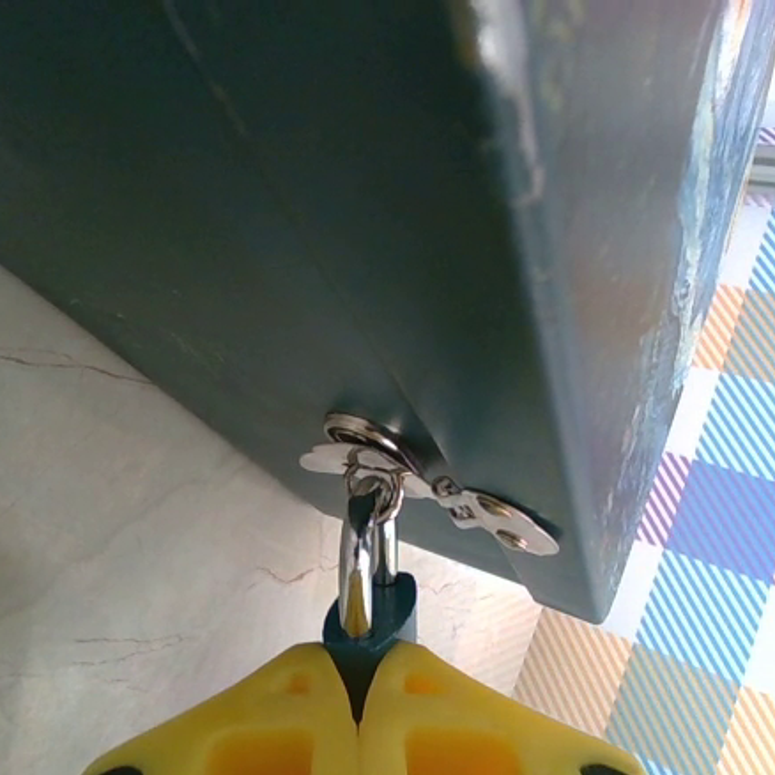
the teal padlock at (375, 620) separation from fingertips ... 0.4 inches
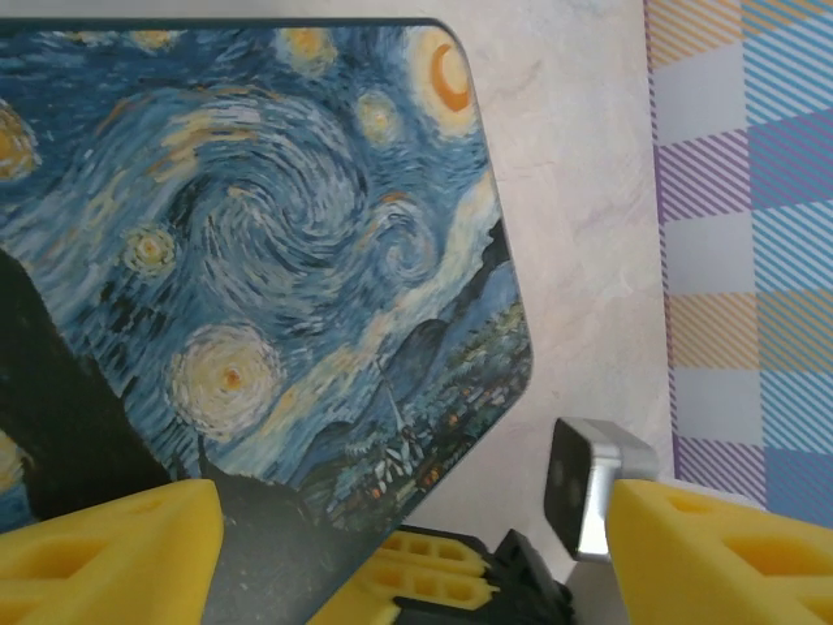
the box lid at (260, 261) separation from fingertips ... 2.3 inches
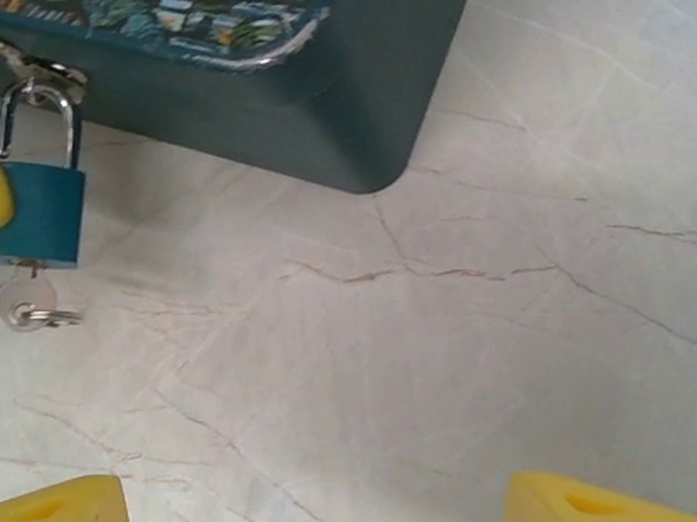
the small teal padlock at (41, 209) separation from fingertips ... 4.1 inches
